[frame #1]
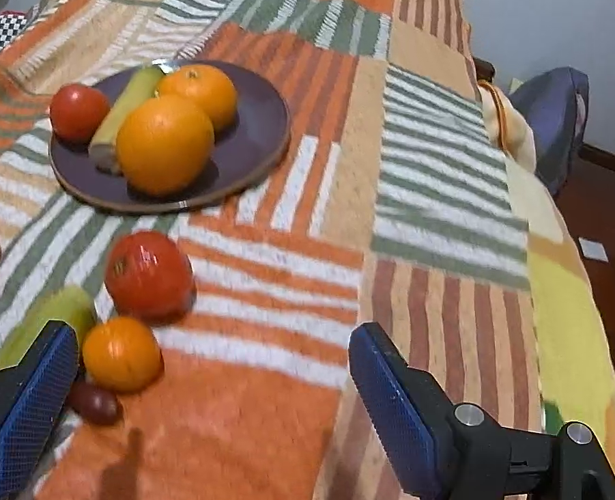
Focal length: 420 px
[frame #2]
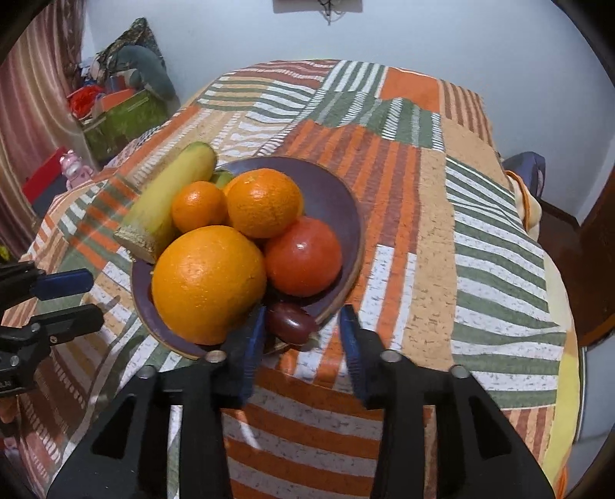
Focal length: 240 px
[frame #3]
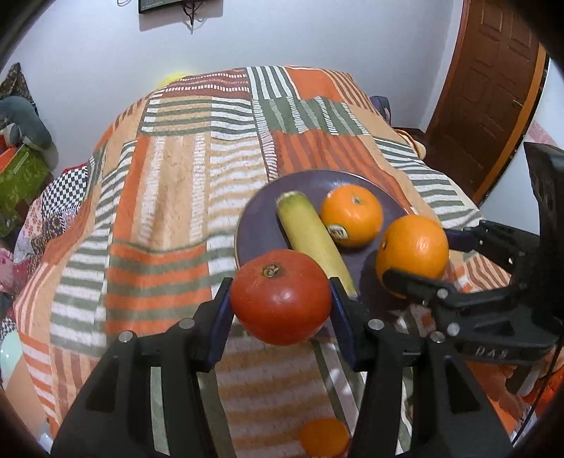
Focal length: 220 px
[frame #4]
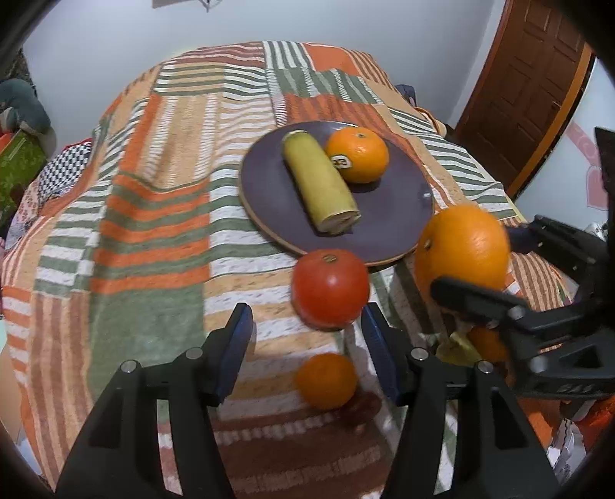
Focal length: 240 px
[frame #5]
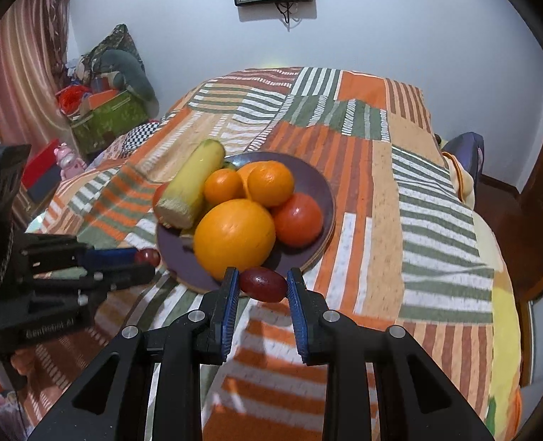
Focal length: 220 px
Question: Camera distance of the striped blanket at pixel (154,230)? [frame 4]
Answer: 18.0cm

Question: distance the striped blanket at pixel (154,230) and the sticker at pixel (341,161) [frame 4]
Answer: 18.1cm

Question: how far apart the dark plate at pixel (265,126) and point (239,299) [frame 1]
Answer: 15.4cm

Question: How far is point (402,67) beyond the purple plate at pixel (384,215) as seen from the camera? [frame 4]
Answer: 94.5cm

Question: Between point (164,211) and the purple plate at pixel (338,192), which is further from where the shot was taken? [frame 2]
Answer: the purple plate at pixel (338,192)

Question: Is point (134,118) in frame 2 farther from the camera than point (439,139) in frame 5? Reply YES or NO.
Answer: YES

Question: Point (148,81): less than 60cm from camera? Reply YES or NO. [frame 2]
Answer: NO

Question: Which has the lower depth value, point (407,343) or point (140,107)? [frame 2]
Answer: point (407,343)

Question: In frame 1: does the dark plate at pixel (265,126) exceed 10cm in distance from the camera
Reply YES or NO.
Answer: YES

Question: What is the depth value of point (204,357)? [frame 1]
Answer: 20.4cm

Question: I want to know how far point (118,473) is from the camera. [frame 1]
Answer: 15.2cm

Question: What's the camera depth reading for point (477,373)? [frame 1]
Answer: 22.5cm

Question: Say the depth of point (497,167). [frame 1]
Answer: 36.7cm

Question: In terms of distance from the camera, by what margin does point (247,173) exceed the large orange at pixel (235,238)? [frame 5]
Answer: 6.2cm

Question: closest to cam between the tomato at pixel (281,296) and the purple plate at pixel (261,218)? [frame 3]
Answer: the tomato

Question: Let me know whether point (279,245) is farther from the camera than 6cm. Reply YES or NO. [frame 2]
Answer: YES

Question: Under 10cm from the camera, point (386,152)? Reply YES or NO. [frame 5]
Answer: NO

